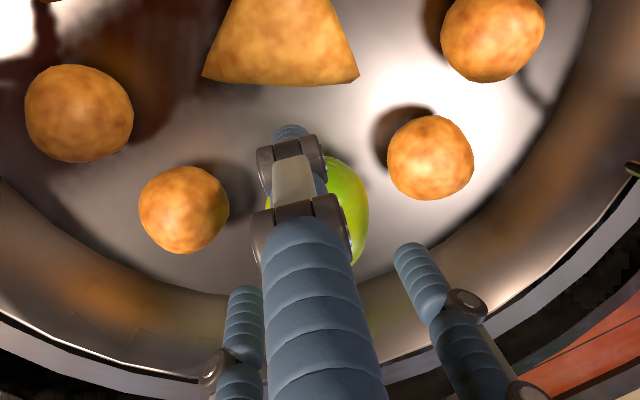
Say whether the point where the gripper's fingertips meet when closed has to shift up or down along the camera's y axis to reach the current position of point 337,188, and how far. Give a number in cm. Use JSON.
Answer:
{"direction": "up", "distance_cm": 2.6}

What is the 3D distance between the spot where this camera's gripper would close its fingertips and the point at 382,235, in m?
0.08

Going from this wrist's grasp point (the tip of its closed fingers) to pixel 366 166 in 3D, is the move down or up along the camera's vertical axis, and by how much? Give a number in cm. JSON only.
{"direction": "up", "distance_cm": 3.8}

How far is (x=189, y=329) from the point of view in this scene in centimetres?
22.7

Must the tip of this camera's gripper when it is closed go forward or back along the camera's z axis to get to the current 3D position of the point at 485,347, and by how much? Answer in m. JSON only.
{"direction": "back", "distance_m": 0.037}

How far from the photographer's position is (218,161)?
0.21 metres

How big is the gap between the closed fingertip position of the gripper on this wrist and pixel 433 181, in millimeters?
59

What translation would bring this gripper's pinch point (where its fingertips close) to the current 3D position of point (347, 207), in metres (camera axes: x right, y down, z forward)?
(0.011, -0.018, 0.010)

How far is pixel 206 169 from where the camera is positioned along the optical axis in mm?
215

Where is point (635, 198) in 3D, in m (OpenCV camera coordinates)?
(0.143, -0.001, 0.203)

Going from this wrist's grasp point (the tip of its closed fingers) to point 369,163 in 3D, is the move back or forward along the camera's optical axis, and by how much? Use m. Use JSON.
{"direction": "forward", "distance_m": 0.048}

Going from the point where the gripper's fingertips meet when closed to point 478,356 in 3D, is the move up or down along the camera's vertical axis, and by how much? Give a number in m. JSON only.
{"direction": "down", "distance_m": 0.026}

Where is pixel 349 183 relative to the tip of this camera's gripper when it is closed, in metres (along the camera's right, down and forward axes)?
(0.012, -0.028, 0.014)

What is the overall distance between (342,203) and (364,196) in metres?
0.01

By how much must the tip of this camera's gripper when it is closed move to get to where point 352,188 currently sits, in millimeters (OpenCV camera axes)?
(13, -26, 13)

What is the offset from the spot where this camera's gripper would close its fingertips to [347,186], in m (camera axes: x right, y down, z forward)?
(0.011, -0.026, 0.012)

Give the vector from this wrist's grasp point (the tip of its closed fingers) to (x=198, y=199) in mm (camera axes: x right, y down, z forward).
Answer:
(-52, -21, 15)

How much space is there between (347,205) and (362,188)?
1.5 centimetres

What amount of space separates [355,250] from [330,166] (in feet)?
0.13

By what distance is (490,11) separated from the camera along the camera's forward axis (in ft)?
0.55
